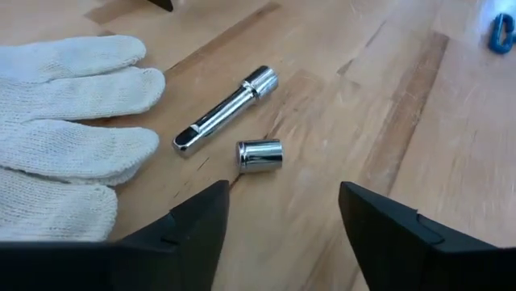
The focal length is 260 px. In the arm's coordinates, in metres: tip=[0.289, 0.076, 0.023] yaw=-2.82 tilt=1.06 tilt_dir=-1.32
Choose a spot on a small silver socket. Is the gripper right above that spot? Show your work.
Small silver socket: at (260, 156)
Where the gripper would land: (277, 211)
Gap right in the image: about -0.009 m
Gap up in the image: about 0.022 m
Image right, in the arm's axes = (cos(yaw), sin(yaw)) = (cos(-2.82), sin(-2.82)) = (-0.949, -0.316)
Image up, in the arm's axes = (-sin(yaw), cos(yaw)) = (0.316, -0.949)
Move = gap right * image right + gap up * image up = -0.009 * (-0.949, -0.316) + 0.022 * (0.316, -0.949) = (0.015, -0.018) m
Goal = tip + move = (0.289, 0.076) + (0.015, -0.018) = (0.304, 0.058) m
Length of the move = sqrt(0.015^2 + (-0.018)^2) = 0.023 m
Lined up (within 0.02 m)? 0.023 >= 0.02, so no
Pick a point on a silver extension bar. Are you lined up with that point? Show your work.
Silver extension bar: at (223, 113)
Where the gripper would land: (277, 211)
Gap right in the image: about -0.029 m
Gap up in the image: about 0.048 m
Image right, in the arm's axes = (cos(yaw), sin(yaw)) = (cos(-2.82), sin(-2.82)) = (-0.949, -0.316)
Image up, in the arm's axes = (-sin(yaw), cos(yaw)) = (0.316, -0.949)
Move = gap right * image right + gap up * image up = -0.029 * (-0.949, -0.316) + 0.048 * (0.316, -0.949) = (0.043, -0.036) m
Goal = tip + move = (0.289, 0.076) + (0.043, -0.036) = (0.332, 0.040) m
Length of the move = sqrt(0.043^2 + (-0.036)^2) = 0.056 m
Lined up (within 0.02 m)? 0.056 >= 0.02, so no
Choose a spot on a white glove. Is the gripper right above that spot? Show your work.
White glove: at (65, 137)
Where the gripper would land: (277, 211)
Gap right in the image: about -0.099 m
Gap up in the image: about 0.022 m
Image right, in the arm's axes = (cos(yaw), sin(yaw)) = (cos(-2.82), sin(-2.82)) = (-0.949, -0.316)
Image up, in the arm's axes = (-sin(yaw), cos(yaw)) = (0.316, -0.949)
Move = gap right * image right + gap up * image up = -0.099 * (-0.949, -0.316) + 0.022 * (0.316, -0.949) = (0.101, 0.010) m
Goal = tip + move = (0.289, 0.076) + (0.101, 0.010) = (0.390, 0.086) m
Length of the move = sqrt(0.101^2 + 0.010^2) = 0.101 m
Lined up (within 0.02 m)? 0.101 >= 0.02, so no
